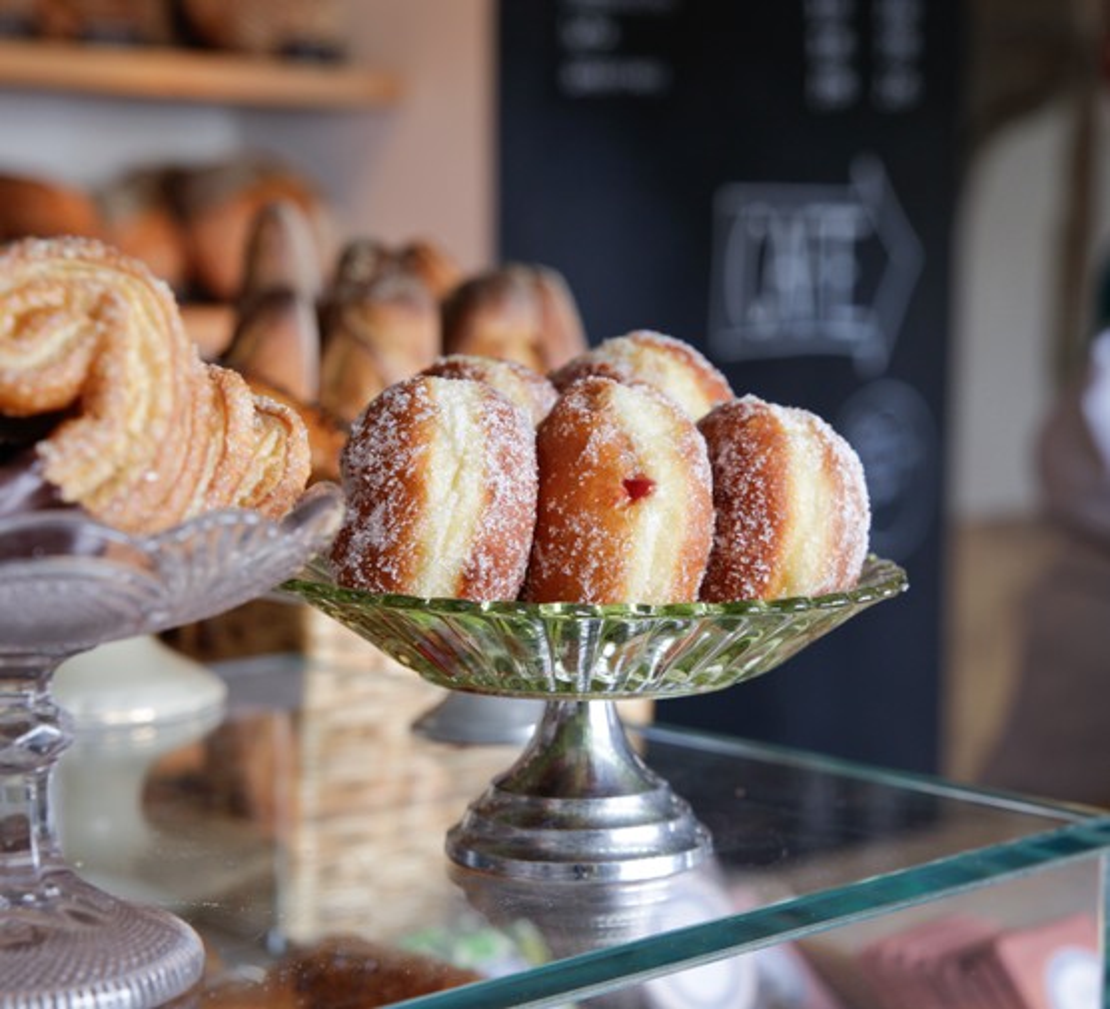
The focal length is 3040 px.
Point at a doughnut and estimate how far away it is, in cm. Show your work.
Position in the image: (619, 498)
Endpoints: (617, 602), (619, 382)
Size in the image = sqrt((619 - 617)^2 + (602 - 382)^2) = 220 px
Actual size ≈ 8.2 cm
Depth = focal length * actual size / size in the image = 3040 * 8.2 / 220 = 113.3 cm
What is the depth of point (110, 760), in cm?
138.4
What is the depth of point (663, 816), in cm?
121.1
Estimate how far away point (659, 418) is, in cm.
115.1
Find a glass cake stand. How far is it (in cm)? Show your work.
Position in the image: (577, 720)
Endpoints: (290, 588), (901, 588)
Size in the image = 901 - 290 = 611 px
Actual size ≈ 23.0 cm
Depth = focal length * actual size / size in the image = 3040 * 23.0 / 611 = 114.4 cm
